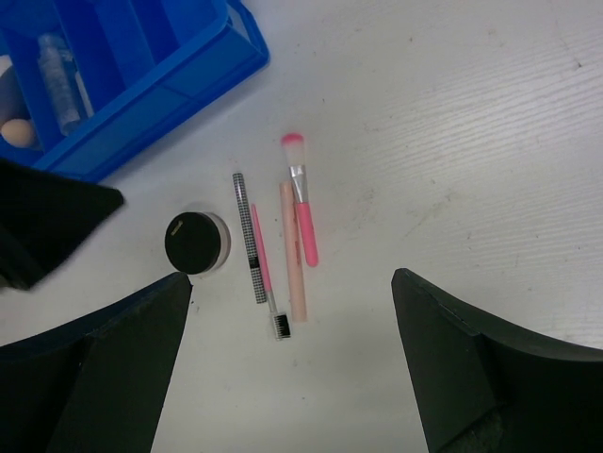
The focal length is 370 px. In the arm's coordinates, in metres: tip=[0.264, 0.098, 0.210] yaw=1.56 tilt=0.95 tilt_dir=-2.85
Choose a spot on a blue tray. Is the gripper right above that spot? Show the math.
Blue tray: at (200, 57)
Going straight down, the gripper lands at: (380, 253)
Error right in the image ≈ -0.129 m
Error up in the image ≈ 0.162 m
Image right, in the arm's axes = (cos(yaw), sin(yaw)) = (cos(1.56), sin(1.56)) = (0.011, 1.000)
Image up, in the arm's axes = (-sin(yaw), cos(yaw)) = (-1.000, 0.011)
Move = error right * image right + error up * image up = -0.129 * (0.011, 1.000) + 0.162 * (-1.000, 0.011) = (-0.163, -0.127) m
New position = tip + move = (0.264, 0.098) + (-0.163, -0.127) = (0.101, -0.029) m
Length of the move = sqrt((-0.163)^2 + (-0.127)^2) = 0.207 m
Lined up (within 0.02 m)? 0.207 >= 0.02, so no
